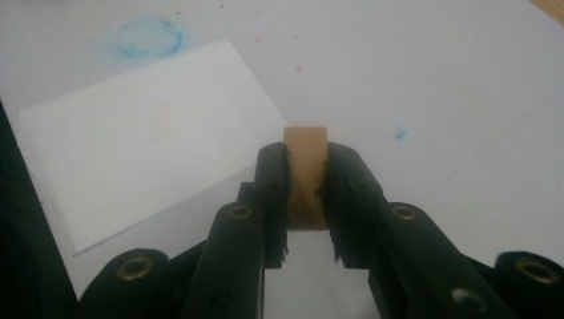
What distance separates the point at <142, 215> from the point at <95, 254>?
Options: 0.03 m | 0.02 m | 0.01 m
0.03 m
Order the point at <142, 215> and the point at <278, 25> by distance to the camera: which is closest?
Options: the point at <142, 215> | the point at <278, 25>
the point at <142, 215>
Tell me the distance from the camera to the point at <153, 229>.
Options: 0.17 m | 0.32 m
0.17 m
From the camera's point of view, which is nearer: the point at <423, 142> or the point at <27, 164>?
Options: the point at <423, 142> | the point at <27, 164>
the point at <27, 164>
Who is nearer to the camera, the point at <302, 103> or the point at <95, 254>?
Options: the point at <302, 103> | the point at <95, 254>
the point at <95, 254>
